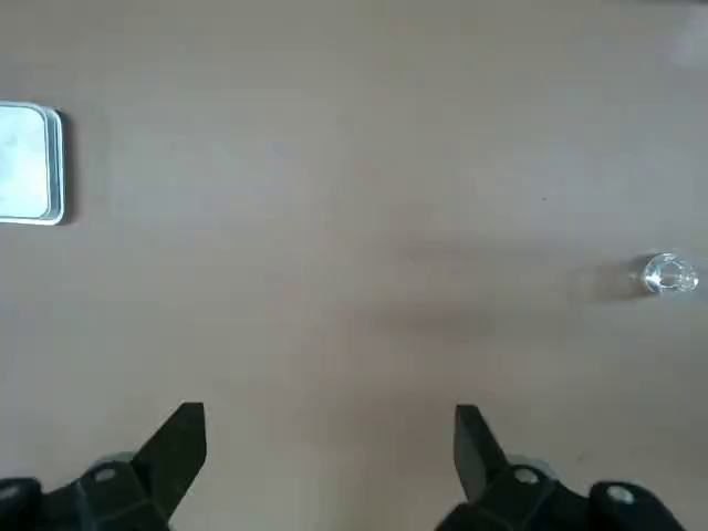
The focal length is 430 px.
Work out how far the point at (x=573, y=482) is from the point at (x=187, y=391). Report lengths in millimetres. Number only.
603
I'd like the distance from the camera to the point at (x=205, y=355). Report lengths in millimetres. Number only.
614
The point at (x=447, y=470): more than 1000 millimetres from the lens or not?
No
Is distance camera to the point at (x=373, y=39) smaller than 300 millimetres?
No
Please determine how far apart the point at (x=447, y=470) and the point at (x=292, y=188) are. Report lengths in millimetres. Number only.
479
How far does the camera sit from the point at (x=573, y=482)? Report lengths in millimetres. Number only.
659
